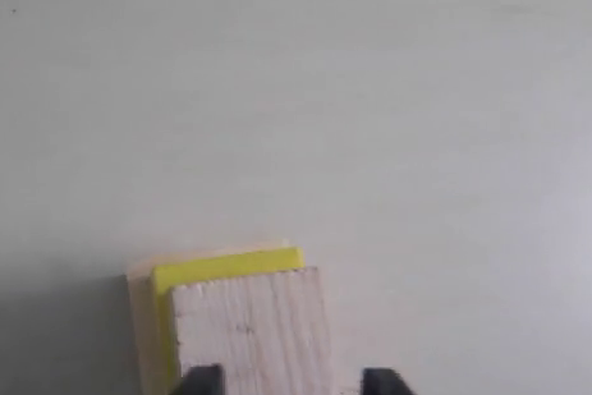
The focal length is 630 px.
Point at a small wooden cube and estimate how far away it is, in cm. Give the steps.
Location: (257, 325)
Opposite edges: (180, 364), (328, 343)
Apparent size = sqrt((328 - 180)^2 + (364 - 343)^2) = 149 px
True size ≈ 4.7 cm
Distance = focal length * true size / apparent size = 630 * 4.7 / 149 = 19.9 cm
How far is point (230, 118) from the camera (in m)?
0.396
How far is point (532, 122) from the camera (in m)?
0.452
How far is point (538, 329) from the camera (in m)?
0.438
